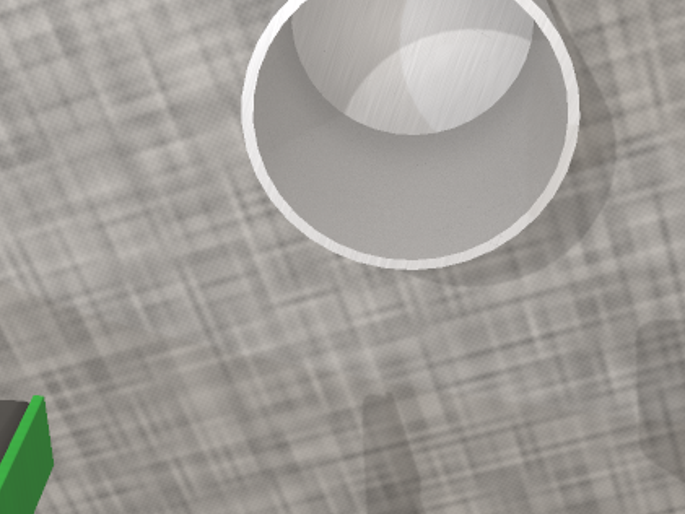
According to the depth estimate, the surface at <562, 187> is 40.2 cm from the camera.
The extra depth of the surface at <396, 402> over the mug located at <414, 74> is 6.7 cm.
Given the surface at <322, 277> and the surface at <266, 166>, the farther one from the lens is the surface at <322, 277>.
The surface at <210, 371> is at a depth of 44.7 cm.
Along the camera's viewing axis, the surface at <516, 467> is 46.0 cm out.
